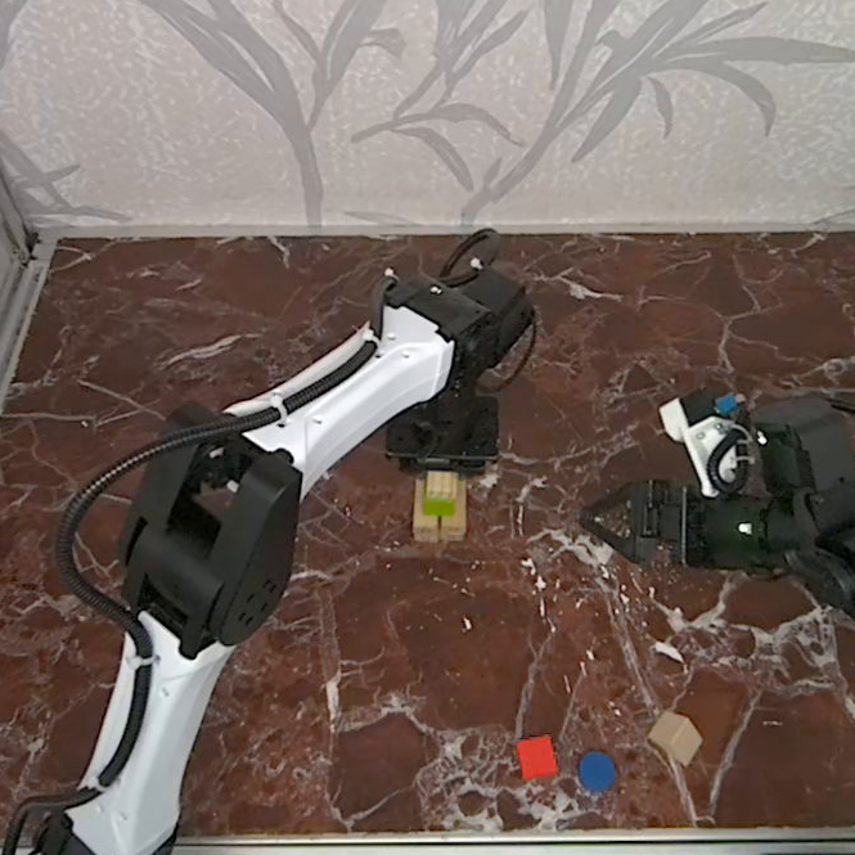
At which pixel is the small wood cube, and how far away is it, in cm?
(678, 737), 82.6 cm
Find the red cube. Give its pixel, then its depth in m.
(535, 755), 0.826 m
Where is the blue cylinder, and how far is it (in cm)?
(597, 769), 82.4 cm
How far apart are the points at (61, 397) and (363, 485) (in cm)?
36.9
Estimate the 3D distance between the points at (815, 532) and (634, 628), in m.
0.292
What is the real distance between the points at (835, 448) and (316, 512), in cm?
52.8
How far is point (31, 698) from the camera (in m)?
0.865
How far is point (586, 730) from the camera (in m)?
0.847
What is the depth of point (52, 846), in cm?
65.9
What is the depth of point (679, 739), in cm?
82.3
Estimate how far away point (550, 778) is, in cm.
82.1
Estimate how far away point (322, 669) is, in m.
0.883
